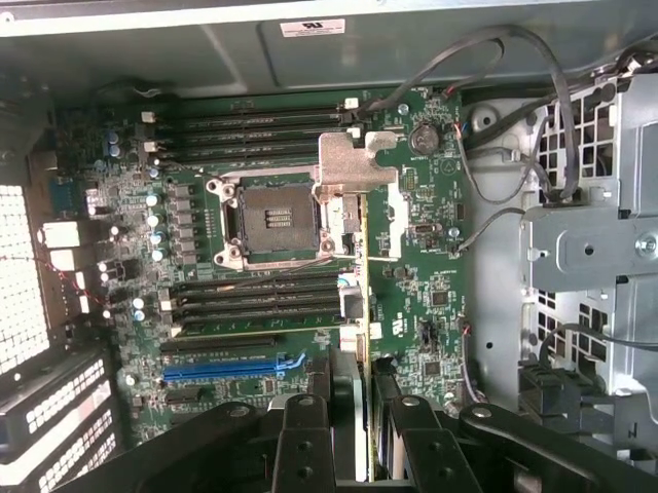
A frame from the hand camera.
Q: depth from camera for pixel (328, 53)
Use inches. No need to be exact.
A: I'd estimate 9 in.
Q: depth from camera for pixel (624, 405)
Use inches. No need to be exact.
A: I'd estimate 10 in.
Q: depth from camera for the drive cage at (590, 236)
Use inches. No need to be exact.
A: I'd estimate 9 in.
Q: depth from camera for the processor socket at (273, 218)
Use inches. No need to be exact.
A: I'd estimate 12 in.
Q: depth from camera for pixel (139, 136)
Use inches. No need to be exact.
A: I'd estimate 12 in.
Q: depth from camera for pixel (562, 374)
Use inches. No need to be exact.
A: I'd estimate 11 in.
